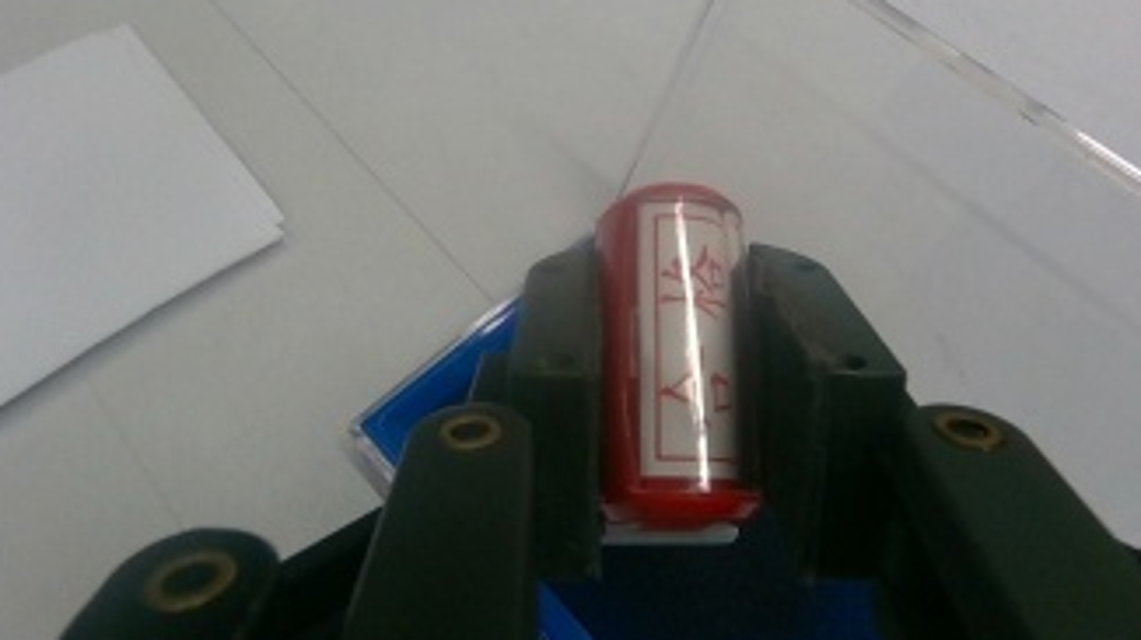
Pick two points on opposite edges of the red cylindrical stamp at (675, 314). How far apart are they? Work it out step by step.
Real size ≈ 4.6 cm
Endpoints: (672, 186), (681, 525)
Apparent size = √((681 - 672)² + (525 - 186)²) = 339 px
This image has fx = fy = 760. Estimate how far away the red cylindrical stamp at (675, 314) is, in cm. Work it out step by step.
Distance from the camera = focal length × real size / apparent size = 760 × 4.6 / 339 = 10.3 cm
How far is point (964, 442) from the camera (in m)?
0.069
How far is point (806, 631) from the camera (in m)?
0.159
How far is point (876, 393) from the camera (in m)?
0.075
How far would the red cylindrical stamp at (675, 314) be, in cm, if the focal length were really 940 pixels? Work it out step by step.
Distance from the camera = focal length × real size / apparent size = 940 × 4.6 / 339 = 12.8 cm
